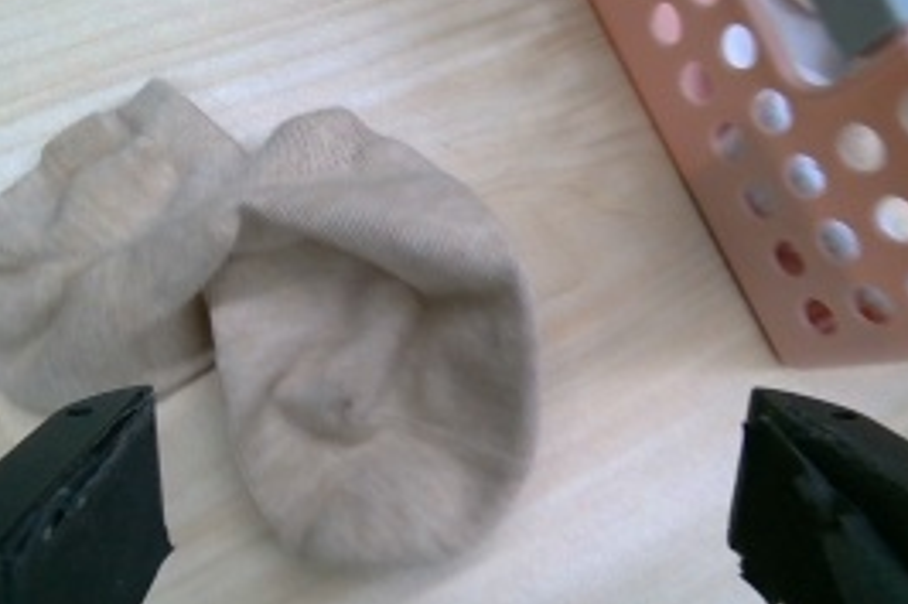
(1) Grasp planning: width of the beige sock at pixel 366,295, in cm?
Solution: about 6.6 cm
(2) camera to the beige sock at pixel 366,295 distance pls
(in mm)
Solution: about 157 mm
